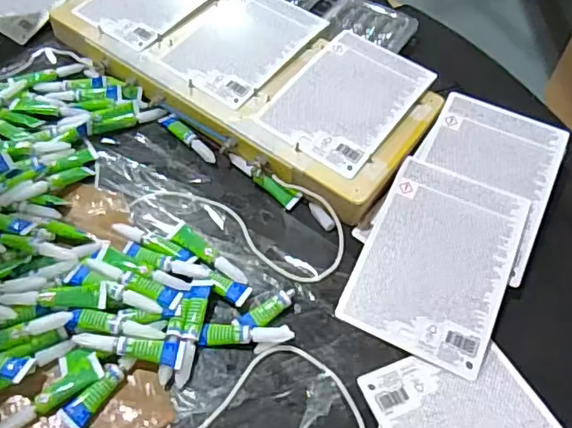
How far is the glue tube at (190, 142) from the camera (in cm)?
57.4
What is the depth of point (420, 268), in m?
0.477
